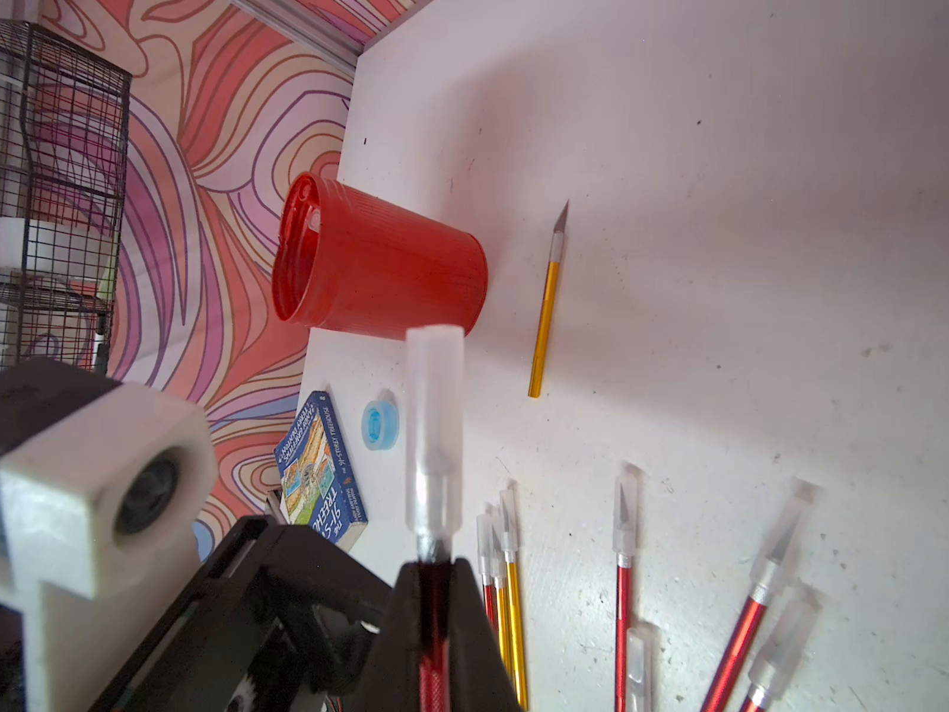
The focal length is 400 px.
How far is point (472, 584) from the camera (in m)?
0.083
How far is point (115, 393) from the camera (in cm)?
9.3
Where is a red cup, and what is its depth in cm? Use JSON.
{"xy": [373, 270], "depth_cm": 28.2}
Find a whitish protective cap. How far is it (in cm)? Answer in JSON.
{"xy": [433, 342], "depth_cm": 9.0}
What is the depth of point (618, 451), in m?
0.247
